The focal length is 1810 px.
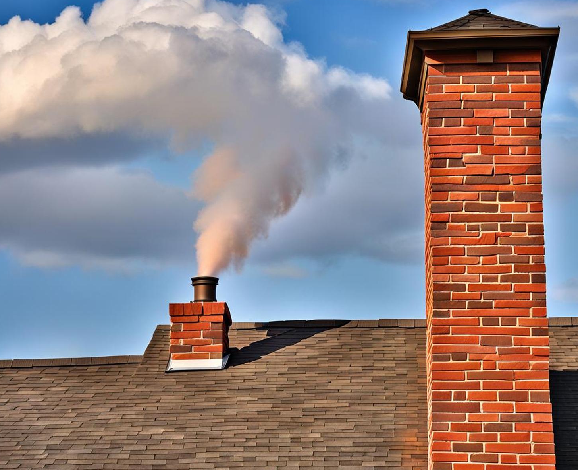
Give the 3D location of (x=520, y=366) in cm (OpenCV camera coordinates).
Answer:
(201, 114, 1569)

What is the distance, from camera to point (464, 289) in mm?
16108

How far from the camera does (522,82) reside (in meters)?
17.0

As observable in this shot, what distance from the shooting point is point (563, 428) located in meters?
18.6

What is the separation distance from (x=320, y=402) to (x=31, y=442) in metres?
3.15

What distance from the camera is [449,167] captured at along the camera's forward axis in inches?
656

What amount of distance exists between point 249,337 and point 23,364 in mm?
2957

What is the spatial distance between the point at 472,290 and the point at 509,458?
1578mm

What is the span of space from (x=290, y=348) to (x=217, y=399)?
2296 mm

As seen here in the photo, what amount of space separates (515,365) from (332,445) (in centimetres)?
310

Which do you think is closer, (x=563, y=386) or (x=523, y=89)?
(x=523, y=89)

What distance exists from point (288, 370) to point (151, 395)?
5.52 ft

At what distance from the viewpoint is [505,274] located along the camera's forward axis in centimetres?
1605

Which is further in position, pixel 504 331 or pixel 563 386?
pixel 563 386

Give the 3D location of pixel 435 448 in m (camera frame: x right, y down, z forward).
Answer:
(1.26, 1.83, 15.55)

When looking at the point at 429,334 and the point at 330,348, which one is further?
the point at 330,348

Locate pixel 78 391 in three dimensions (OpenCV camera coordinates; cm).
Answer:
(-252, 186, 2162)

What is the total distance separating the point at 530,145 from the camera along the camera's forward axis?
657 inches

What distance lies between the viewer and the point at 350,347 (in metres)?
22.3

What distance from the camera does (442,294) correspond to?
1614 cm

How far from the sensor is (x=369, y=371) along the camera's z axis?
21.0 metres
